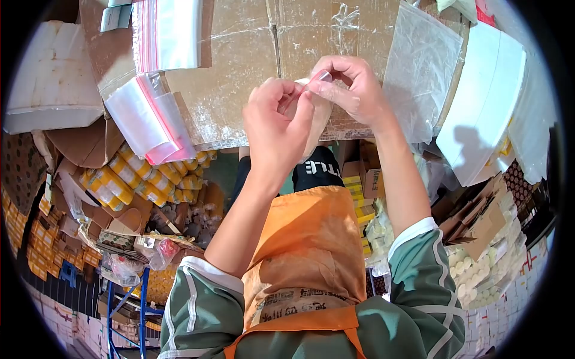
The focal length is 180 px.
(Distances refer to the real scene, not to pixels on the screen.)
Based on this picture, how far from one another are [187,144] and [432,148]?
0.82 meters

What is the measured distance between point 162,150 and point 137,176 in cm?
52.0

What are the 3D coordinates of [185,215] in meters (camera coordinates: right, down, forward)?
(-0.628, 0.303, 1.059)

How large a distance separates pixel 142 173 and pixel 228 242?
77.5cm

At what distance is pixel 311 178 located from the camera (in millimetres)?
540

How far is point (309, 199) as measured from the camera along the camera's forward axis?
469mm

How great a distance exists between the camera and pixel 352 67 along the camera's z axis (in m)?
0.18

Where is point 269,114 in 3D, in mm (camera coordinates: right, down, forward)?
(-13, -58, 187)

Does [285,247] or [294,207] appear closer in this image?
[285,247]

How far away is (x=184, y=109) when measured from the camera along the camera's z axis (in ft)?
1.15

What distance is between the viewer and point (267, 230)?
44.5 cm

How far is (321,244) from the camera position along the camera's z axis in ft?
1.33

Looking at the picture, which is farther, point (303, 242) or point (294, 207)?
point (294, 207)

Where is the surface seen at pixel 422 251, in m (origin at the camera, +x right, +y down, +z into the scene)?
(0.230, 0.135, 0.212)

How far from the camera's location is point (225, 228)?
252 millimetres

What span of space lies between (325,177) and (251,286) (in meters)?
0.37

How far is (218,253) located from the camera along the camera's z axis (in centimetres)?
25.6

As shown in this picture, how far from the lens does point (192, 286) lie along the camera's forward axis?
23.3 cm

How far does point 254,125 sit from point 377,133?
0.561ft

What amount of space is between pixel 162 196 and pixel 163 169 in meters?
0.17
